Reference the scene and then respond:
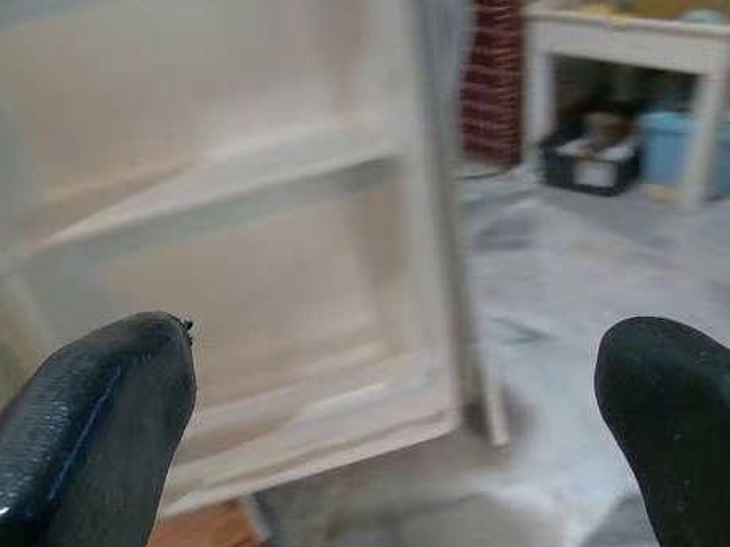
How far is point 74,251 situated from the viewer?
1.711 ft

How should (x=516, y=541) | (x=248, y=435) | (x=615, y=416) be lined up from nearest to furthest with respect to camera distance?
(x=615, y=416), (x=248, y=435), (x=516, y=541)

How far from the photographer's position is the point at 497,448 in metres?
1.037

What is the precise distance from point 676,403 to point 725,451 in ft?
0.034

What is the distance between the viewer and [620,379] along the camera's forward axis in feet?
0.312

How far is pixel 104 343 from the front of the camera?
7.8 cm

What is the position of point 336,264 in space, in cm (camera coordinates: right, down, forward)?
(-2.8, -0.8, 64.7)

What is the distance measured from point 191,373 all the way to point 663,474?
7.0cm

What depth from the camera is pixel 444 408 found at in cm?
70.7

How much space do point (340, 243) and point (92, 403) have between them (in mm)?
559

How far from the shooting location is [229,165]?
0.557 m

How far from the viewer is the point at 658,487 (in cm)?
8.5

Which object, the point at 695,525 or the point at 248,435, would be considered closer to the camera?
the point at 695,525

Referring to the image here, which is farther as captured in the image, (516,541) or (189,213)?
(516,541)

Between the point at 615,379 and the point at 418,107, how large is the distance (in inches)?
17.94

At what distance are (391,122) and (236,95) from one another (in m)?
0.130

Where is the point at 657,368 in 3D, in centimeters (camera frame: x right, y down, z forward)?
(3.9, 1.3, 8.5)

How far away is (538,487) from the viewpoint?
0.967 meters

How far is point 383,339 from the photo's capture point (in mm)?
709

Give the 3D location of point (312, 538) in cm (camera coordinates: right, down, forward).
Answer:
(-7.9, 39.9, 95.2)

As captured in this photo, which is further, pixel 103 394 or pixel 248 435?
pixel 248 435

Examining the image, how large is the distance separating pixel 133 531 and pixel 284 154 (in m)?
0.502

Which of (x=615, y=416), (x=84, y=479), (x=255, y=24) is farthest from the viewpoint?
(x=255, y=24)
